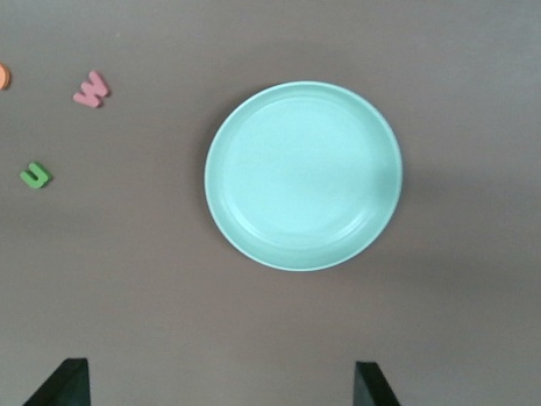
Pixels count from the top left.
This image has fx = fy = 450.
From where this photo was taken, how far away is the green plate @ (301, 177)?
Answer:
475 mm
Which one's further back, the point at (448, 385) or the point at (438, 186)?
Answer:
the point at (448, 385)
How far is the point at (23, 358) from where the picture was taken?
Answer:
541 mm
